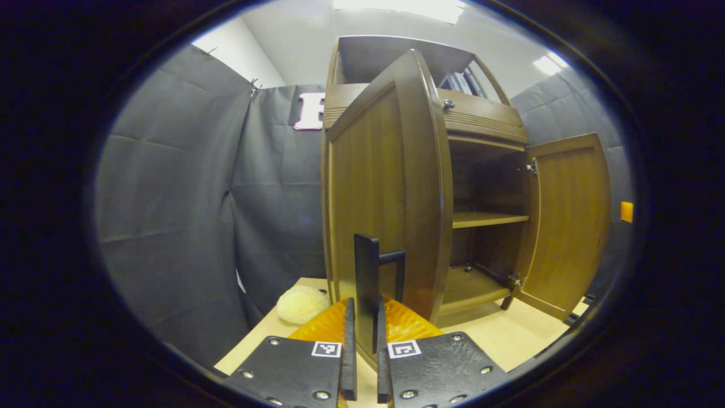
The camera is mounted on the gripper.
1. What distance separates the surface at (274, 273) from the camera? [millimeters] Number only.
232
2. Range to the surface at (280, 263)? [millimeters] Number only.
233
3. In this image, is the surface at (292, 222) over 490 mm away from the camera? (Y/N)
N
